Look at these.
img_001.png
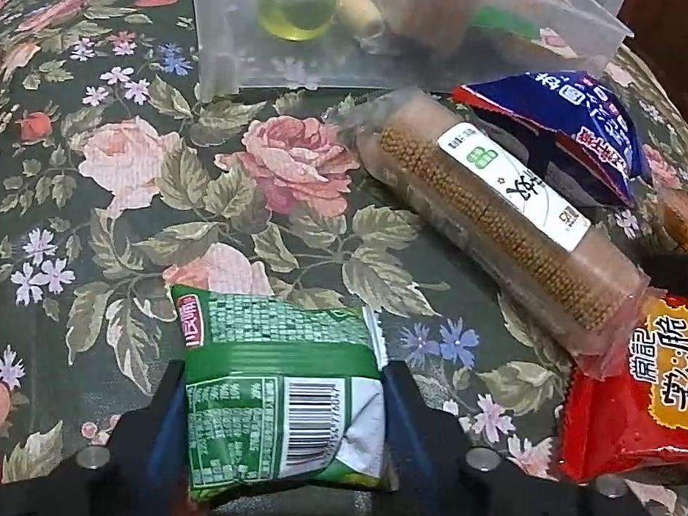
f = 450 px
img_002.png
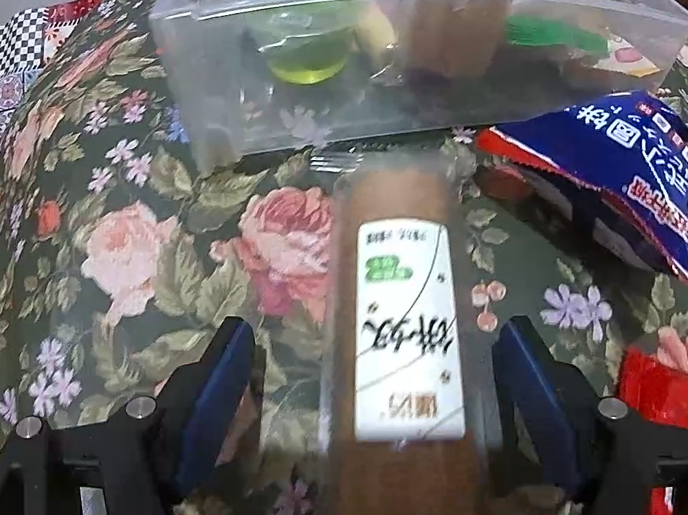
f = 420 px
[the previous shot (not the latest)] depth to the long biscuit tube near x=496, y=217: 14 centimeters.
